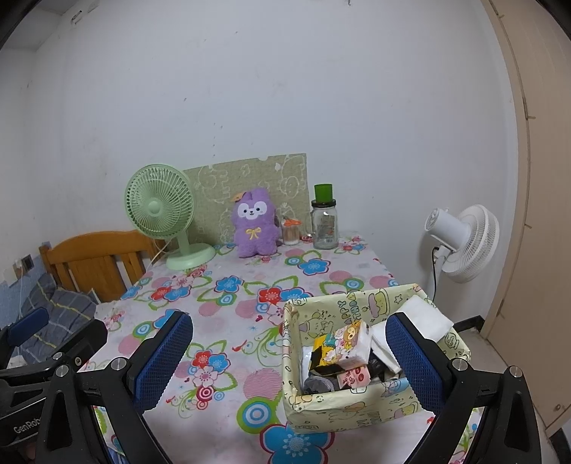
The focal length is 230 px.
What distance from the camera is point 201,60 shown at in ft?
2.012

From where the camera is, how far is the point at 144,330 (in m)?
0.389

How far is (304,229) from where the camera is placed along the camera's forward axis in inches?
31.93

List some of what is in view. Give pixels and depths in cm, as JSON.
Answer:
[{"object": "pale yellow patterned storage box", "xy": [351, 408], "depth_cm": 15.6}, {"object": "white floor fan", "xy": [461, 242], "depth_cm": 61.7}, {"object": "purple plush toy", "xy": [254, 225], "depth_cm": 68.0}]

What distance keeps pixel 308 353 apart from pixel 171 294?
1.264 feet

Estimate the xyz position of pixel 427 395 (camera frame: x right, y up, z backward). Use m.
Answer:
(0.052, -0.058, -0.057)

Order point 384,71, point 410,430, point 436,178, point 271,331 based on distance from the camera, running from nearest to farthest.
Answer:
point 410,430 → point 271,331 → point 384,71 → point 436,178

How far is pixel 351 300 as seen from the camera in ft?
0.971

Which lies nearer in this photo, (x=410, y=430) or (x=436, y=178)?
(x=410, y=430)

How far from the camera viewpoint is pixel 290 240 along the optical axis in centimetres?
74.4

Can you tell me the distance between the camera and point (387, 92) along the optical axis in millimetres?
650

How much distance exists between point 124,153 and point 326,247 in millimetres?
814

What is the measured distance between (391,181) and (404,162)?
88 millimetres

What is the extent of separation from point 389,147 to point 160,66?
0.881 metres

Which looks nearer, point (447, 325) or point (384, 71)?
point (447, 325)

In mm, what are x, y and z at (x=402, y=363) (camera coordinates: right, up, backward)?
(52, -57, -81)

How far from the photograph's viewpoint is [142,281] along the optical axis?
0.595 metres

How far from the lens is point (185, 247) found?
69.7 centimetres
